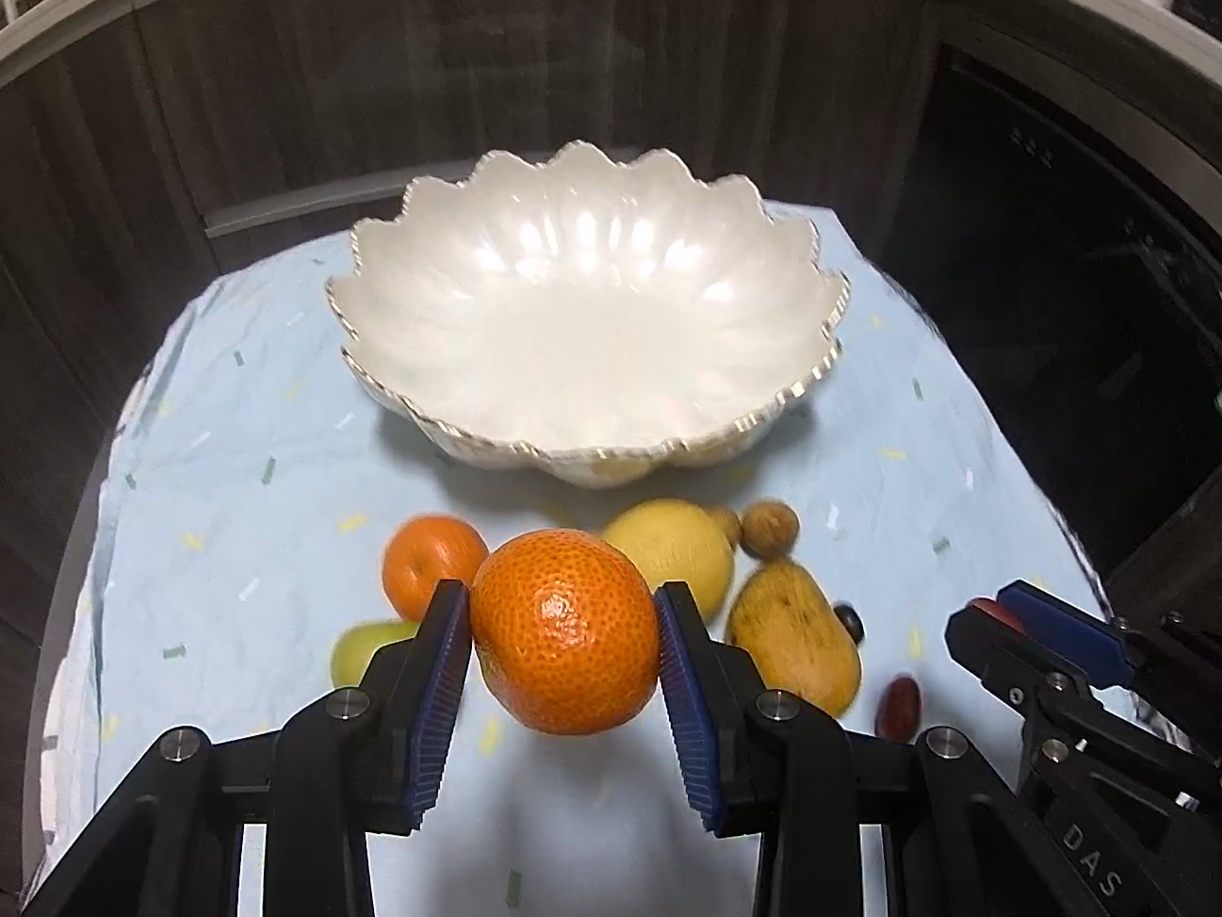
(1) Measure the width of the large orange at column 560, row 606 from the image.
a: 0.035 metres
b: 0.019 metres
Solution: a: 0.035 metres
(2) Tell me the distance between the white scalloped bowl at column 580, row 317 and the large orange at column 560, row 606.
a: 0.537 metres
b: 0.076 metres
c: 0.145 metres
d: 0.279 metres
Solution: d: 0.279 metres
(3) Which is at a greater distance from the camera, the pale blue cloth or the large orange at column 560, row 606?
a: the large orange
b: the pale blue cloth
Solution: b: the pale blue cloth
